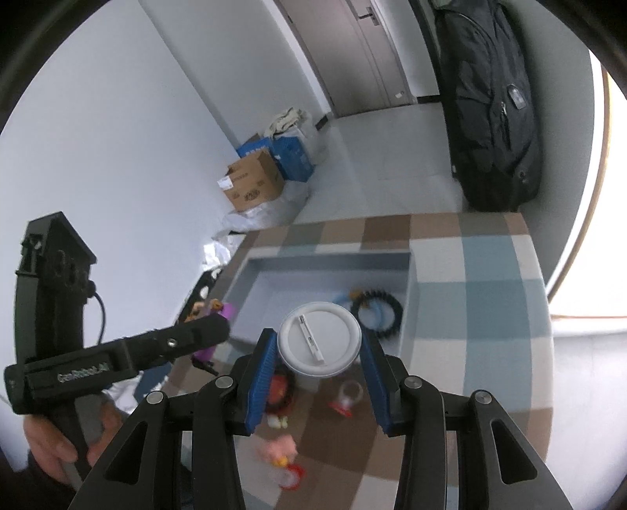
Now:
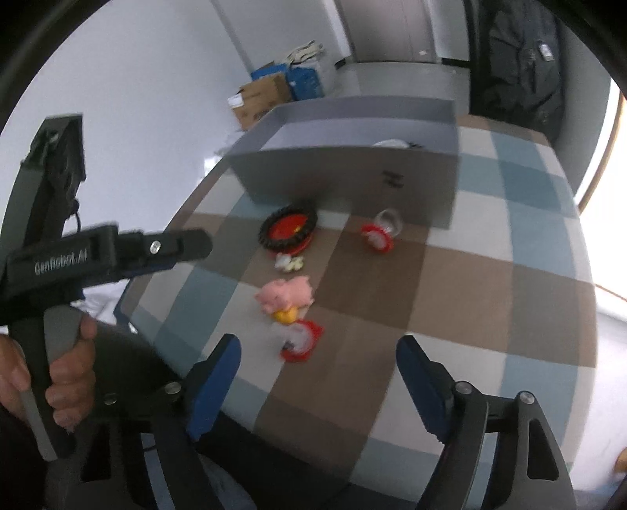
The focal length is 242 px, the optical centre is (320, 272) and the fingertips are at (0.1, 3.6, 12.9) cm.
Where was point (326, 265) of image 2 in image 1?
[304, 425]
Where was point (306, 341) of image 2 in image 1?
[295, 479]
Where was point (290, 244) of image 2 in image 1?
[276, 406]
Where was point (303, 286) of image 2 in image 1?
[288, 444]
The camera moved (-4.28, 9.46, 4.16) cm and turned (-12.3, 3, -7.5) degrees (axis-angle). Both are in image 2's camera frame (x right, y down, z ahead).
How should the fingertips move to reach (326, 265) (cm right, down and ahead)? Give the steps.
Match in image 1: (304, 425)
Lens distortion: too large to triangulate
Depth by eye ~ 16.8 cm
Right of the camera = (x - centre x) * depth / focal length = (326 - 320) * 16.8 / 242 = 0.4 cm
Down from the camera = (y - centre y) * depth / focal length = (265 - 272) * 16.8 / 242 = -0.5 cm
From the fingertips = (right, down, depth) - fingertips = (0.4, -0.5, 16.8) - (0.1, 3.6, 12.9) = (0.3, -4.1, 3.9) cm
Is that point where the fingertips would close? no
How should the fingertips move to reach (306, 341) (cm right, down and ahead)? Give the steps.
Match in image 1: (295, 479)
Lens distortion: too large to triangulate
Depth by eye ~ 13.3 cm
Right of the camera = (x - centre x) * depth / focal length = (306 - 320) * 13.3 / 242 = -0.8 cm
Down from the camera = (y - centre y) * depth / focal length = (341 - 272) * 13.3 / 242 = 3.8 cm
From the fingertips = (right, down, depth) - fingertips = (-0.8, 3.8, 13.3) - (0.1, 3.6, 12.9) = (-0.9, 0.2, 0.4) cm
Is that point where the fingertips would close? yes
